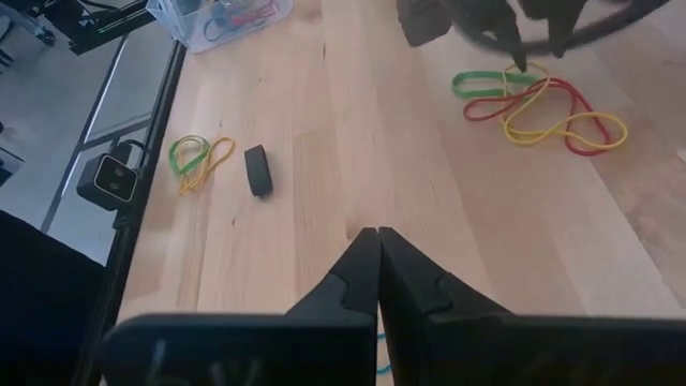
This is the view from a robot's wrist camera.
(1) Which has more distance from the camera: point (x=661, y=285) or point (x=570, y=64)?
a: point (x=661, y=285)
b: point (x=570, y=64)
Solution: b
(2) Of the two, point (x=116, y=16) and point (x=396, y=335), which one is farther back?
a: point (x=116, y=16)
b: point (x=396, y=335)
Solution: a
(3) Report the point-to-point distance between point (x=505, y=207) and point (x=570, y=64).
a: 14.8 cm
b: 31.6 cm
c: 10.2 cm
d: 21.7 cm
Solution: a
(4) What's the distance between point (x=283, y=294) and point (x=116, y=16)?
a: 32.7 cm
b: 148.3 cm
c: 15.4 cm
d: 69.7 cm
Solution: d
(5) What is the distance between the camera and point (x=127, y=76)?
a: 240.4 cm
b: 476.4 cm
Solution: a
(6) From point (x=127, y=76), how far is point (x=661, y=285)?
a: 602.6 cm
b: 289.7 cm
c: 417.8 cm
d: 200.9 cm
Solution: b
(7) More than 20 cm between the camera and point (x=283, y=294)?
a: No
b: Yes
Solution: b
